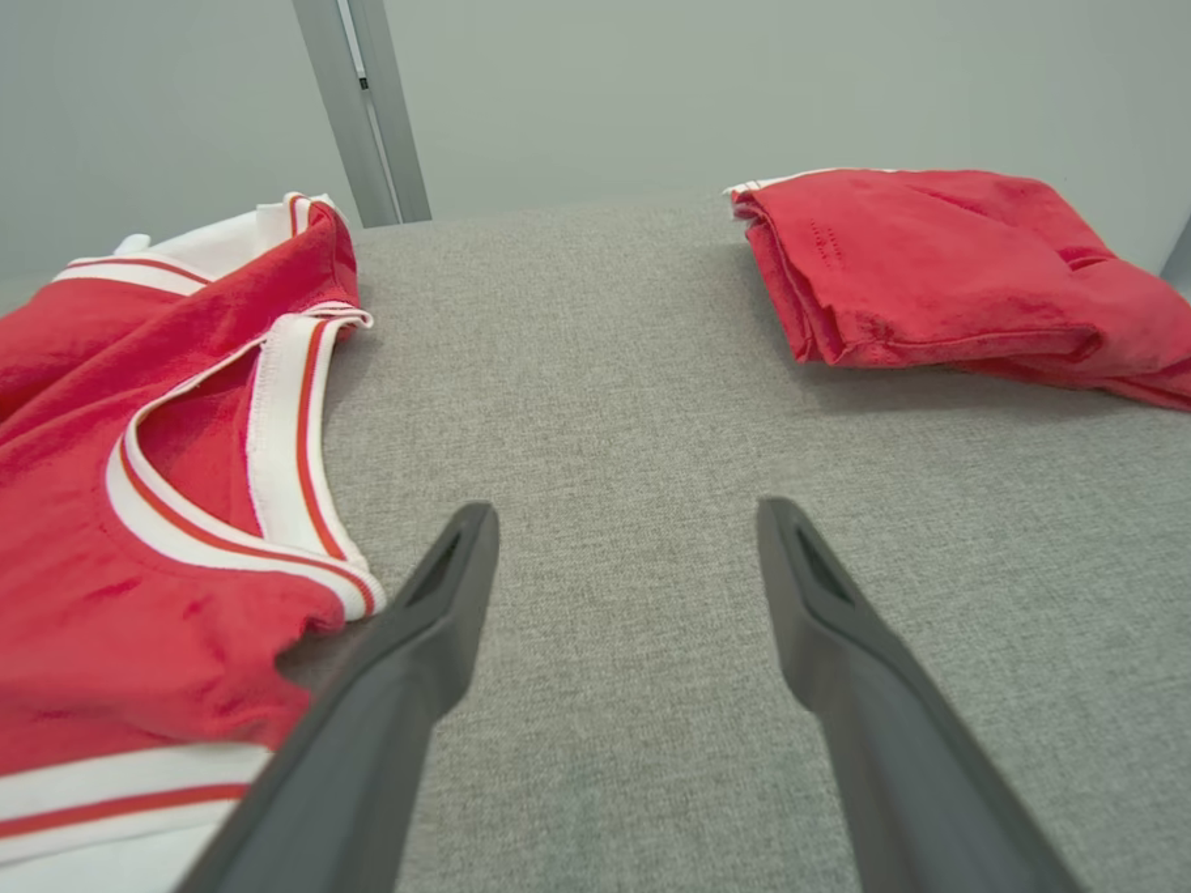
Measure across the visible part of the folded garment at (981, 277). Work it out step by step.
Real size ~ 15.7 cm
Opposite edges: (752, 249), (1189, 304)
Size in pixels = sqrt((1189 - 752)**2 + (304 - 249)**2) = 440 px
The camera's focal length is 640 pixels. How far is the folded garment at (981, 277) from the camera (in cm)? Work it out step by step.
Distance = focal length * real size / size in pixels = 640 * 15.7 / 440 = 22.8 cm
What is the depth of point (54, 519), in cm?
18.9
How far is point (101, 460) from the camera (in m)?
0.20
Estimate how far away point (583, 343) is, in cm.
27.0
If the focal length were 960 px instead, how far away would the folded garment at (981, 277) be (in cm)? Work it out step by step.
Distance = focal length * real size / size in pixels = 960 * 15.7 / 440 = 34.3 cm
